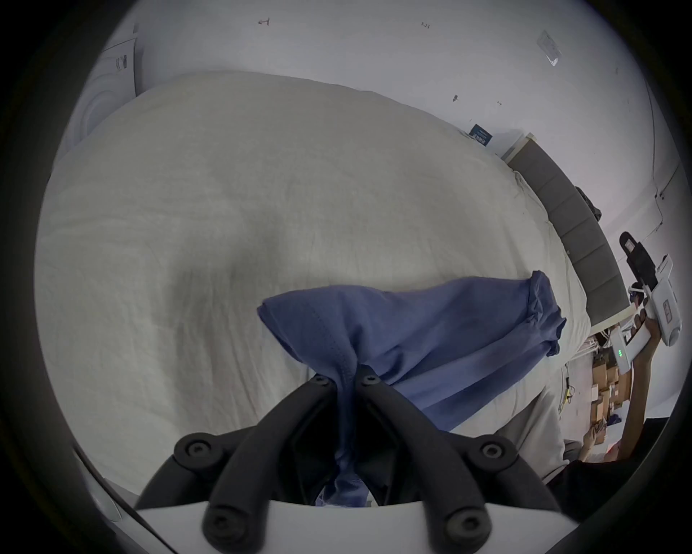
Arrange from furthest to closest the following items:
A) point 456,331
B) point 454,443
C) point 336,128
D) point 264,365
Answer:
point 336,128 → point 456,331 → point 264,365 → point 454,443

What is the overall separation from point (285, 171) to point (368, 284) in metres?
0.188

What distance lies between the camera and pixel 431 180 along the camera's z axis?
37.1 centimetres

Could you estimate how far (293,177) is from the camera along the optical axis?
0.245 meters

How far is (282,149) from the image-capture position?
0.264 m

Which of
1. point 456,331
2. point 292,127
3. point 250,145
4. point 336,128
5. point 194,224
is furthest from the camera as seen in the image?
point 336,128

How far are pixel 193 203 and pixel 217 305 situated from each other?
0.424 ft

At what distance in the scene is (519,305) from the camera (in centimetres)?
25.6

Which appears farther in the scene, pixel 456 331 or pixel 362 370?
pixel 456 331

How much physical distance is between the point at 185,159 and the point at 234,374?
293 mm

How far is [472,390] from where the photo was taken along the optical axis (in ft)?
0.611

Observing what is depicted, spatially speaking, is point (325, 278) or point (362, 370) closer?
point (362, 370)

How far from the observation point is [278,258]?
7.61 inches

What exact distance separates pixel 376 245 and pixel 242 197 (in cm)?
17.0

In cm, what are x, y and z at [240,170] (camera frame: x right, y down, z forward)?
(-14.0, -14.0, 22.2)

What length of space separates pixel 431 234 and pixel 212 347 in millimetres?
308

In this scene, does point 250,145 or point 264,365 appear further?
point 250,145

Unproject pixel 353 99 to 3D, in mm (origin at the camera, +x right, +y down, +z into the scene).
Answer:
(24, -603, 517)

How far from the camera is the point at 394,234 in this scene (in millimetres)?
261

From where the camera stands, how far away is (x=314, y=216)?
229 millimetres

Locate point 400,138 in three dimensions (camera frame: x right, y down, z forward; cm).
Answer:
(13.6, -35.4, 43.1)

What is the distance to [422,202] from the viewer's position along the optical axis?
31.8 cm

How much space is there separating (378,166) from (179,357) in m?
0.382
